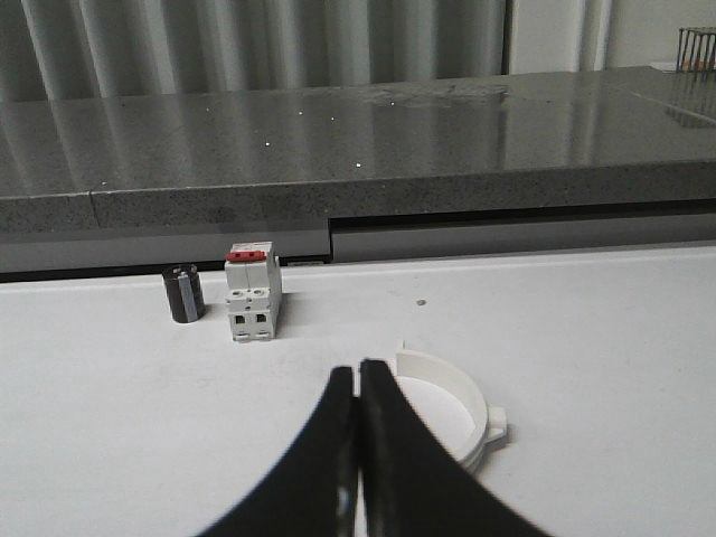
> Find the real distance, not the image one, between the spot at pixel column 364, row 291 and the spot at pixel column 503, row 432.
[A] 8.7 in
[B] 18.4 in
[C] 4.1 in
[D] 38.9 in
[A] 8.7 in
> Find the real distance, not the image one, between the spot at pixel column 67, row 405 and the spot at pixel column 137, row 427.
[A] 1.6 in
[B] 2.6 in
[B] 2.6 in
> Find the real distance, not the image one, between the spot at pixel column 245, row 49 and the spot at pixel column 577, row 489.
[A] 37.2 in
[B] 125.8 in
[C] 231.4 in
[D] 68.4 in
[A] 37.2 in
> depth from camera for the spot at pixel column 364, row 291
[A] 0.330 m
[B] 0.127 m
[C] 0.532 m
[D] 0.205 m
[C] 0.532 m
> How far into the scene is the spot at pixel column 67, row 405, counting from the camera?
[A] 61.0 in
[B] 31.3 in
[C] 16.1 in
[C] 16.1 in
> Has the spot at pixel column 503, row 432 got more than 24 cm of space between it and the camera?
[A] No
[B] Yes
[B] Yes
